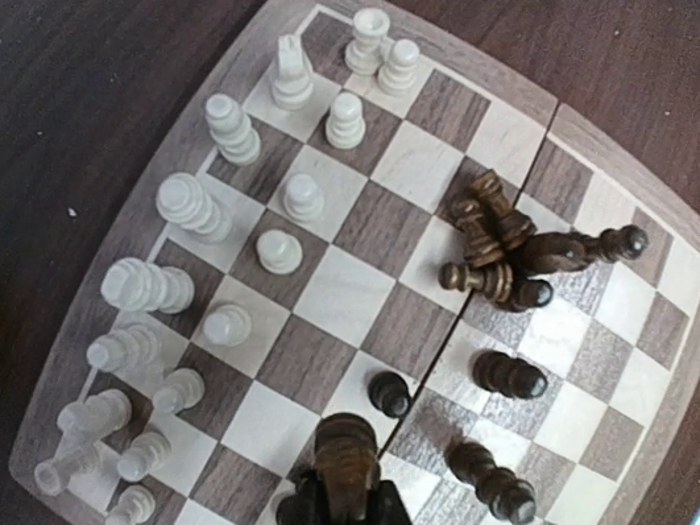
[request] How far off is pixel 127,268 from whoever took this picture, in cm? No need to be exact.
[reply] 12
[request] need distance pixel 492,430 to pixel 154,400
In cm, please. No need to be exact.
[reply] 13
[request] Would you say pixel 678,177 is behind pixel 154,400, depth-wise, from the camera's view?
[reply] Yes.
[request] Is pixel 492,430 more distant from the camera than 20 cm?
[reply] No.
